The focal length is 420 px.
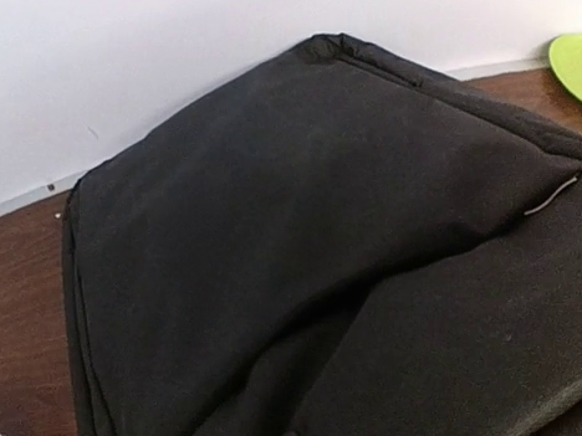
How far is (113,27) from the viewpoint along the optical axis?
0.327 m

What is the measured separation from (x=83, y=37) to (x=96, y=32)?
0.013 m

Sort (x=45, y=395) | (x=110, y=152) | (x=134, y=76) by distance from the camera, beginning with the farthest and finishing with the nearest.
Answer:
(x=110, y=152) → (x=134, y=76) → (x=45, y=395)

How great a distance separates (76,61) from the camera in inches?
13.55

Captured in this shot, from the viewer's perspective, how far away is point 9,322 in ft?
1.201

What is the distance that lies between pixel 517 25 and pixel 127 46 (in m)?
0.417

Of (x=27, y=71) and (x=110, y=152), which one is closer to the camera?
(x=27, y=71)

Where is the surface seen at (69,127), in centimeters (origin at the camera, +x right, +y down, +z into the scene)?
(-24.0, -9.9, 40.5)

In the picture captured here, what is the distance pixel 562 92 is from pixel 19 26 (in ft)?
1.833

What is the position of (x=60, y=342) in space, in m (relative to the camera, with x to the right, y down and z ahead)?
(-0.220, 0.115, 0.345)

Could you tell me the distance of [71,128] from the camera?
16.02 inches

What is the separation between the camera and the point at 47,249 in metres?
0.402

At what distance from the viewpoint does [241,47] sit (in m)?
0.378

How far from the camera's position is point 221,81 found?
0.406 meters

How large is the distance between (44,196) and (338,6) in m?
0.395

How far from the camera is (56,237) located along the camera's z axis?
0.407 meters

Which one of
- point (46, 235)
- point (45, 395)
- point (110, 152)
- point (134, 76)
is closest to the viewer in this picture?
point (45, 395)

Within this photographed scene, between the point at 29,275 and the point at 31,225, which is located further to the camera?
the point at 31,225

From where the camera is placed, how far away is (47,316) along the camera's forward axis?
1.185 feet

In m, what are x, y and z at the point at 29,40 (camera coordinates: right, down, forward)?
(-0.239, -0.162, 0.309)

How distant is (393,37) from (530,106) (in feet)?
0.541

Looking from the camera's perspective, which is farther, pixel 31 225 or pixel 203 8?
pixel 31 225

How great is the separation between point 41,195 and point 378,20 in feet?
1.416
